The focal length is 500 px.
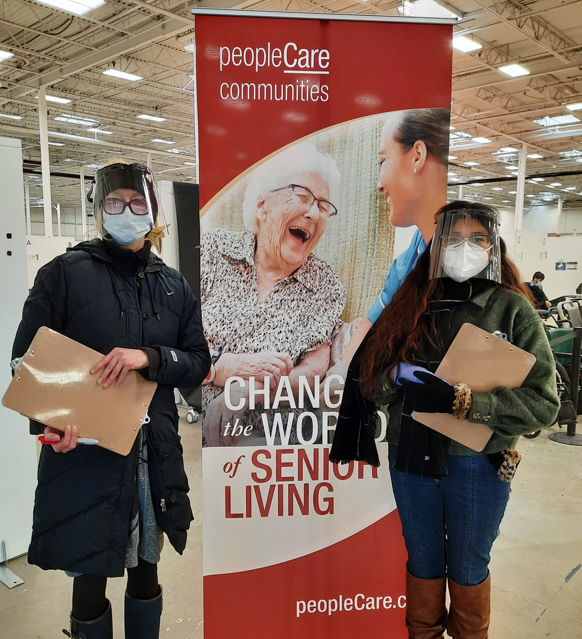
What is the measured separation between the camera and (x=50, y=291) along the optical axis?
1.38 meters

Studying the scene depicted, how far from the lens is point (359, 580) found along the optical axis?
1895mm

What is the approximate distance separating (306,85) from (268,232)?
1.66 feet

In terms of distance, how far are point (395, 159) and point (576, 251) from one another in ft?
34.6

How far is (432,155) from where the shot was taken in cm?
175

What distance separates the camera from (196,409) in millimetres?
5109

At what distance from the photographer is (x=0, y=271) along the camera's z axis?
2457mm

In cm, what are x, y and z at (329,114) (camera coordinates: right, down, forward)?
(13, -70, 171)

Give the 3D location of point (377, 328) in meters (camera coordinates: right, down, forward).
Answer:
(0.26, 0.03, 1.51)

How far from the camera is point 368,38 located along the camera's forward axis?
1685 millimetres

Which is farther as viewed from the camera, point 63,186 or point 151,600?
point 63,186

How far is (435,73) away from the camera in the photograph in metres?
1.71

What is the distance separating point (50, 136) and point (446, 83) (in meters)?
14.0

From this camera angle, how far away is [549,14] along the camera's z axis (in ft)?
23.5

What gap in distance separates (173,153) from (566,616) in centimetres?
1536

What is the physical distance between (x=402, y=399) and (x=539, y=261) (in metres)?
10.7

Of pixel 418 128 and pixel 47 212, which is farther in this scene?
pixel 47 212

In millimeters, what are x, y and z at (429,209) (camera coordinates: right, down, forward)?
(487, -388, 1765)

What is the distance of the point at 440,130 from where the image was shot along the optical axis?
1.73 m

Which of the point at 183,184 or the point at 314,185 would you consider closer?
the point at 314,185

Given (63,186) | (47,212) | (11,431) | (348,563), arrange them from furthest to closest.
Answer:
(63,186)
(47,212)
(11,431)
(348,563)

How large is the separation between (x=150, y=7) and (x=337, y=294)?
22.5 ft

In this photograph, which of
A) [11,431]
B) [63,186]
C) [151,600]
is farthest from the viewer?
[63,186]
